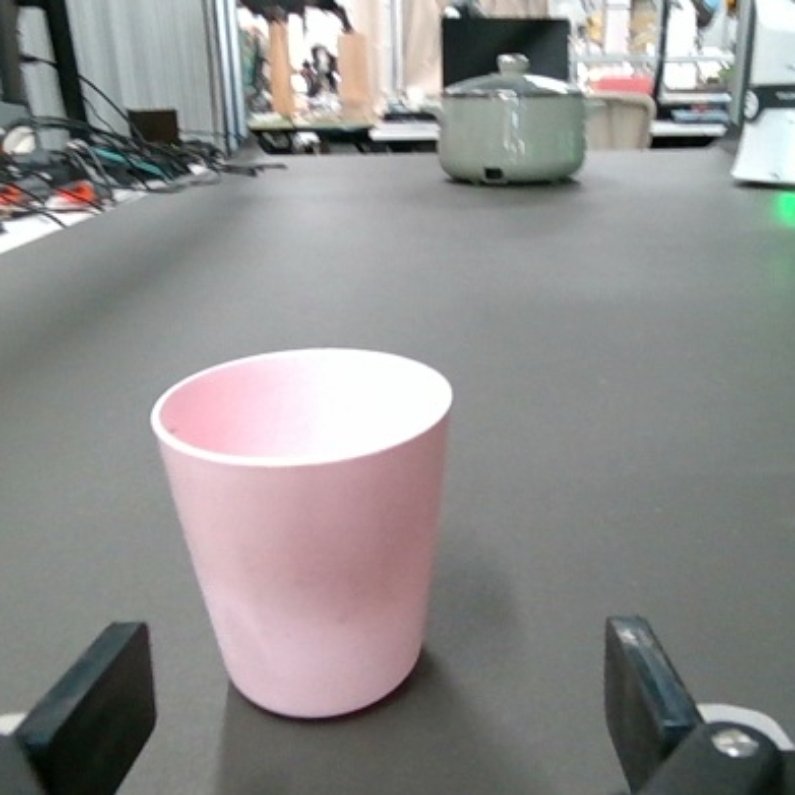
1. I'd like to know the width of the pink cup located at (338,552). Measure in inches. Tell me briefly.
I'd estimate 2.5in.
2. The length of the pink cup located at (338,552) is what in inches? Tell me briefly.
Estimated 3.9in.
3. Give me the depth of the pink cup located at (338,552). Measure in inches. Tell me briefly.
Roughly 7.1in from the viewpoint.
